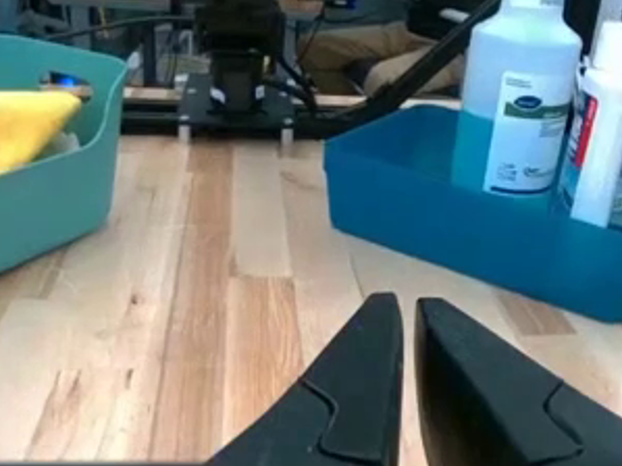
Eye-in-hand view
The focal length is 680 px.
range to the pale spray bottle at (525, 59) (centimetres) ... 48.6
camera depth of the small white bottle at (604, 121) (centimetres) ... 41.4
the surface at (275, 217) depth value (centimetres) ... 56.2
